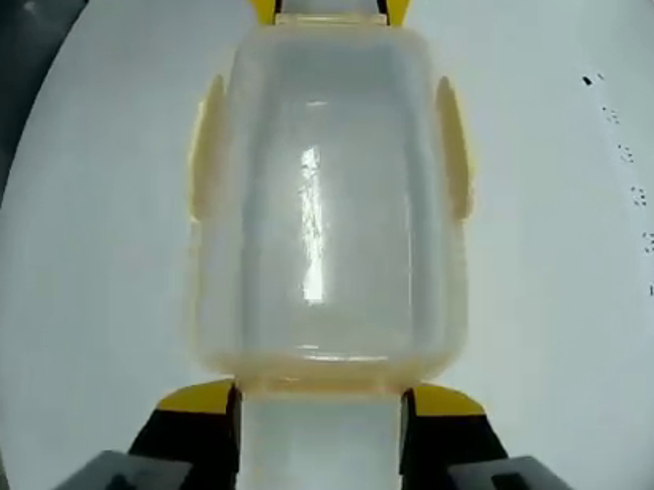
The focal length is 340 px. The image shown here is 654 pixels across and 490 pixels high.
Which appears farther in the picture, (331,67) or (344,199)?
(331,67)

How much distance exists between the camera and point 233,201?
191mm

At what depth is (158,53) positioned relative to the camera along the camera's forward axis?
240 mm

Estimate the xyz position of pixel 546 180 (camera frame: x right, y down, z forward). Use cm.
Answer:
(16.5, -4.5, 20.9)

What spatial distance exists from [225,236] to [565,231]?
23.4 cm

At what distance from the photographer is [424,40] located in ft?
0.781

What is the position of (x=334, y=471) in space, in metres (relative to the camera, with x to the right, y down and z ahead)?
(0.006, 0.136, 0.167)

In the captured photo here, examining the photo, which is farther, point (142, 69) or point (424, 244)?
point (142, 69)

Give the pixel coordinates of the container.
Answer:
[323, 212]

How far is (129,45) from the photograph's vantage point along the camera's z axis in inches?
9.63

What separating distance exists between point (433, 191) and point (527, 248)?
0.261 ft

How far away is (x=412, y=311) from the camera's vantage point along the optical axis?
0.185 meters

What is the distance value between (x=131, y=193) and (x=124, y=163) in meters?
0.028

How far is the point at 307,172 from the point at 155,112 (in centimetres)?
14.1

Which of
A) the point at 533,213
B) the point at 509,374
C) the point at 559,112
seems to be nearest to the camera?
the point at 509,374

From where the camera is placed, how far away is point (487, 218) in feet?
0.665

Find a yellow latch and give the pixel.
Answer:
(328, 21)

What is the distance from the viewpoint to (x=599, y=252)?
196 millimetres

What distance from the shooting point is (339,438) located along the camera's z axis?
173 millimetres
